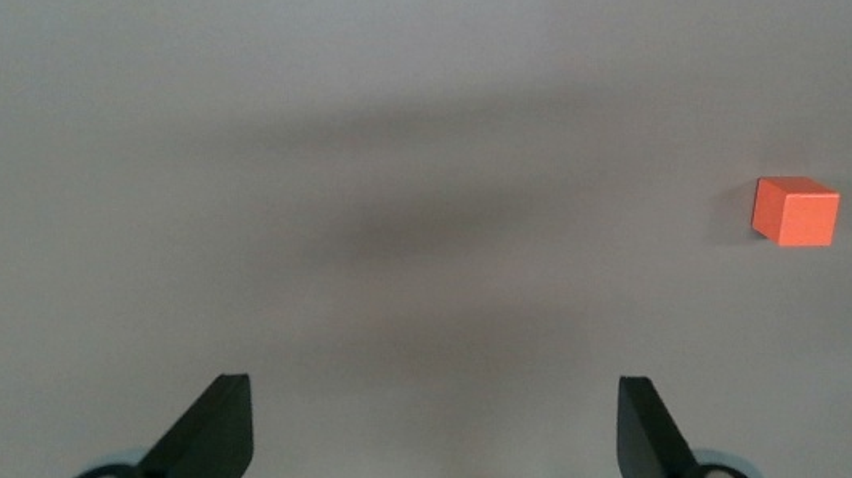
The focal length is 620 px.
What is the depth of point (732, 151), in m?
0.56
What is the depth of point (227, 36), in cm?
49.7
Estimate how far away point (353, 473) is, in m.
0.62
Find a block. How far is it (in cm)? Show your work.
Location: (795, 207)
Opposite edges: (796, 177), (796, 246)
Size in pixels = 246 − 177 = 69 px
Real size ≈ 6.3 cm
Distance from the camera = focal length × real size / size in pixels = 620 × 6.3 / 69 = 56.6 cm
